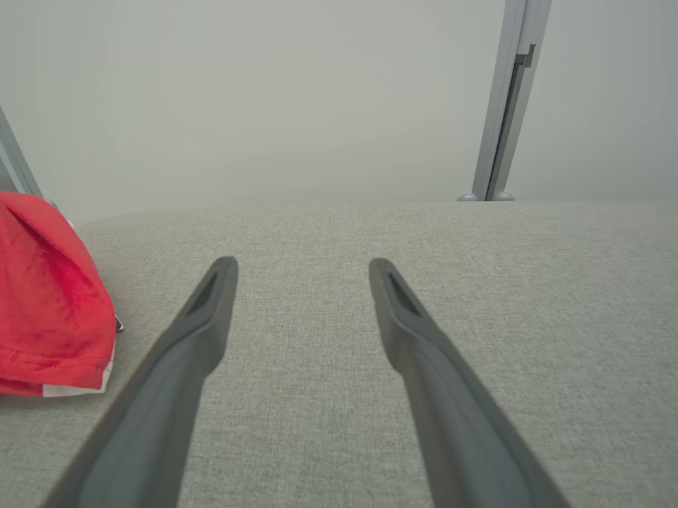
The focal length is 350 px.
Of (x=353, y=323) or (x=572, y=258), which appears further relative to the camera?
(x=572, y=258)

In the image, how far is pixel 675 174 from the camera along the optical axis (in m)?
0.647

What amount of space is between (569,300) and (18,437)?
35.9 centimetres

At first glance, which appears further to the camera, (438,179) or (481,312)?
(438,179)

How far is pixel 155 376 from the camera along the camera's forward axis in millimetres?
65

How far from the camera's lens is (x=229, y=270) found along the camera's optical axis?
0.094m

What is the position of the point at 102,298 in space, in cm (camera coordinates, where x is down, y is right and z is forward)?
(2.8, -14.8, 20.5)

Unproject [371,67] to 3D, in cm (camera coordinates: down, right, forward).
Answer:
(-31.6, 5.6, 57.5)

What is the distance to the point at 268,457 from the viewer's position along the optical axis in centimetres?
17.1

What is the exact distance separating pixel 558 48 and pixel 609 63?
0.290 ft

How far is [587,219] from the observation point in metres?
0.353

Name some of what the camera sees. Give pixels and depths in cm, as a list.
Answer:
- stitched hem [27, 354]: 18.0 cm

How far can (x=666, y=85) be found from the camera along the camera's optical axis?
1.863ft

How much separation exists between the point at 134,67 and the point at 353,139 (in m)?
0.424

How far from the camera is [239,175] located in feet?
2.277

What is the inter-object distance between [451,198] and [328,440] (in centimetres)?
60.8

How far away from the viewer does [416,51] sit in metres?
0.560

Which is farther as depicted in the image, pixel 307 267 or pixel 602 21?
pixel 602 21
